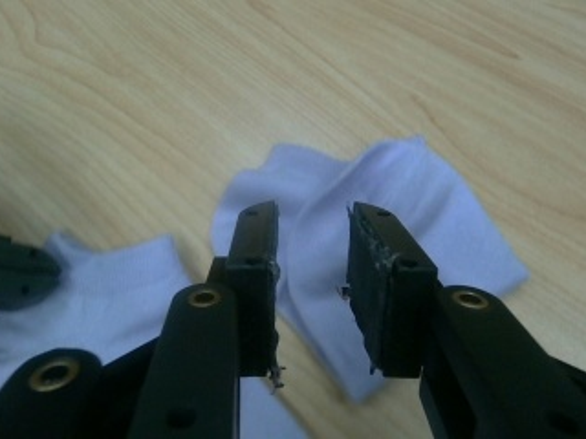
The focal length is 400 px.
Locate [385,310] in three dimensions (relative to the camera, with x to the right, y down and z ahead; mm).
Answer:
(18, 18, 78)

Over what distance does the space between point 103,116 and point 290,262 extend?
12.9 cm

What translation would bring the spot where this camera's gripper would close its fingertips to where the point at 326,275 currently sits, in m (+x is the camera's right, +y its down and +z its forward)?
(0.009, 0.012, 0.035)

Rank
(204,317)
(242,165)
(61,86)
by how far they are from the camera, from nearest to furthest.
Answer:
(204,317) < (242,165) < (61,86)

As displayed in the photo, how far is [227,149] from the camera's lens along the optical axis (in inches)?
7.48

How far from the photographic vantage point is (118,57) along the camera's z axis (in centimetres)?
21.8

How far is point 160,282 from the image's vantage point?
0.484 ft

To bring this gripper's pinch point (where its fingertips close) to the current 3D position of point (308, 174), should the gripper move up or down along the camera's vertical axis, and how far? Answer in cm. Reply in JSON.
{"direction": "up", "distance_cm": 2.7}

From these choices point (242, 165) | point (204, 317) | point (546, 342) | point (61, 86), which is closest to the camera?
point (204, 317)

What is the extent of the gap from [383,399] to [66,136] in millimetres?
189

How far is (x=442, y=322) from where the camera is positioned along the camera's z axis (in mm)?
69

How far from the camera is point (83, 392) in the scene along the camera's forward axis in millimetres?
52

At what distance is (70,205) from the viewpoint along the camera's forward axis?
17.8 cm

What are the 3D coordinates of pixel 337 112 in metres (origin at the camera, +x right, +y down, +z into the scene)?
(0.022, -0.053, 0.198)

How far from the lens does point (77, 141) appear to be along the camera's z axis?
0.19 meters

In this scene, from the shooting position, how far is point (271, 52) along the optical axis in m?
0.22

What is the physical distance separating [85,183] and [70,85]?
6.7 centimetres

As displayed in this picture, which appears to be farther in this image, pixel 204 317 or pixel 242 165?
pixel 242 165

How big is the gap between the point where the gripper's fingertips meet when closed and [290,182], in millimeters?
58

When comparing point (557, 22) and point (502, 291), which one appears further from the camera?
point (557, 22)

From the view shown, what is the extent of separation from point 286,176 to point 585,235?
0.12m

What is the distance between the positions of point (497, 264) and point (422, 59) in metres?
0.12

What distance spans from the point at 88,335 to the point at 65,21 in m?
0.20

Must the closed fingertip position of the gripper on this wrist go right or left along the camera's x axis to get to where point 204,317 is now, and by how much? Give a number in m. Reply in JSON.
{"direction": "left", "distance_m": 0.018}

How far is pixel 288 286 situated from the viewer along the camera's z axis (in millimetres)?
149

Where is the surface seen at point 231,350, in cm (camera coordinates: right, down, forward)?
(-0.9, 1.9, 5.8)
